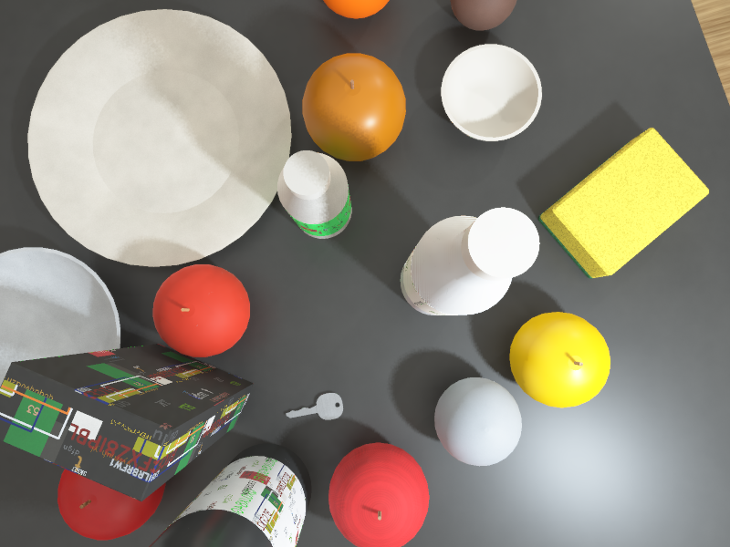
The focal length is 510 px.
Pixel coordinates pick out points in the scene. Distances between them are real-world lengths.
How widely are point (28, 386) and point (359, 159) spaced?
0.28 metres

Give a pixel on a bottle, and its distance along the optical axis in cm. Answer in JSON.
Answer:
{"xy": [468, 262], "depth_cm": 22.5}

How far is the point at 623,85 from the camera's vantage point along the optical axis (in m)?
0.46

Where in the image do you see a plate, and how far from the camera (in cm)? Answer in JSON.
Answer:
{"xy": [159, 138], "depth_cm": 45.6}

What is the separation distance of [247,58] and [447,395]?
13.01 inches

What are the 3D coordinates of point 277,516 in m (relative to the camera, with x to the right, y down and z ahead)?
(-0.053, 0.149, 0.316)

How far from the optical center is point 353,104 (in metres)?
0.38

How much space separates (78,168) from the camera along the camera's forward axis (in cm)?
44.9

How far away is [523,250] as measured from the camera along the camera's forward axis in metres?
0.22

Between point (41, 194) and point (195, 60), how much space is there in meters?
0.18

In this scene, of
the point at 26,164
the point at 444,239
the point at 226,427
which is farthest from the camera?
the point at 26,164

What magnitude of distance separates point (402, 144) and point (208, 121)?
0.17 meters

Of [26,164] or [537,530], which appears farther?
[26,164]

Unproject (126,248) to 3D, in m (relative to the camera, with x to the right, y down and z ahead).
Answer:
(-0.202, -0.021, 0.436)

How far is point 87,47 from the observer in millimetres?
450

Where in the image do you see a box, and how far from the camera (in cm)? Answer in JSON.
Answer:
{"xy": [119, 413], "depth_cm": 25.9}

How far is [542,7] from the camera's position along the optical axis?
1.531ft

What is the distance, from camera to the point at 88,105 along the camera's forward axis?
0.46 metres

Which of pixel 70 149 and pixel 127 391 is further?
pixel 70 149

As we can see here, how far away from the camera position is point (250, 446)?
436 mm
